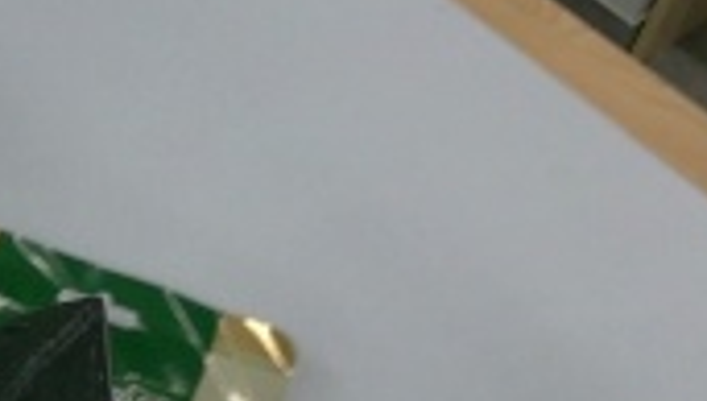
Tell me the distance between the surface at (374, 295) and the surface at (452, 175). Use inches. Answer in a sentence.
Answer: In the real scene, the surface at (374, 295) and the surface at (452, 175) are separated by 3.2 in, point to point.
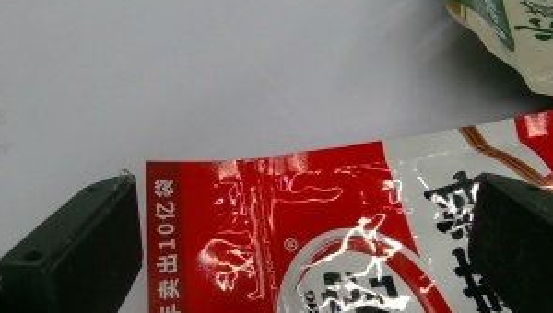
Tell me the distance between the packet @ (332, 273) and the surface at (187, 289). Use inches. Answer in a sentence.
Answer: In the real scene, the packet @ (332, 273) and the surface at (187, 289) are separated by 2.1 in, point to point.
